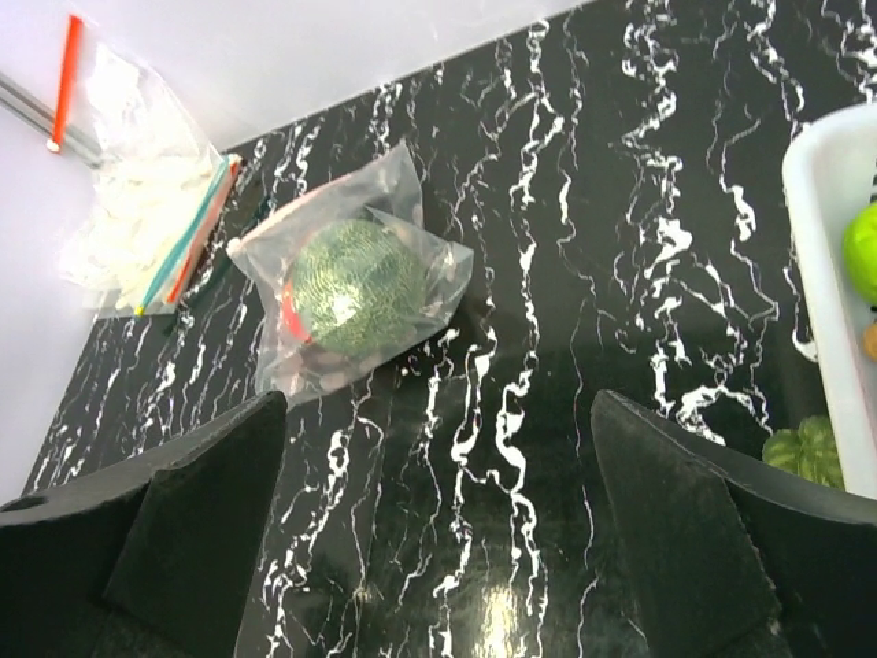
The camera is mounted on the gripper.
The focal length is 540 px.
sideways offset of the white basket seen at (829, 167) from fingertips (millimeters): right: 221
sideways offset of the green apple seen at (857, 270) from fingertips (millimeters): right: 243
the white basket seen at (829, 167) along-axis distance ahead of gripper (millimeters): 184
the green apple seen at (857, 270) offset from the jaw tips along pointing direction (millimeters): 146
